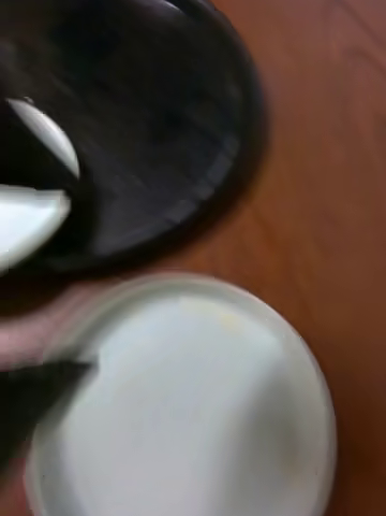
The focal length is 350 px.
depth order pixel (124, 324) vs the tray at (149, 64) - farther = the tray at (149, 64)
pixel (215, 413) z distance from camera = 23.2cm
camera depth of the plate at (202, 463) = 22.1cm
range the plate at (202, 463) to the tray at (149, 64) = 35.0cm
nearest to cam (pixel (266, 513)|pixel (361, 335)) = pixel (266, 513)
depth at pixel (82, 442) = 21.9cm
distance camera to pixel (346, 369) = 25.6cm
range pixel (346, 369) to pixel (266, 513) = 11.2cm
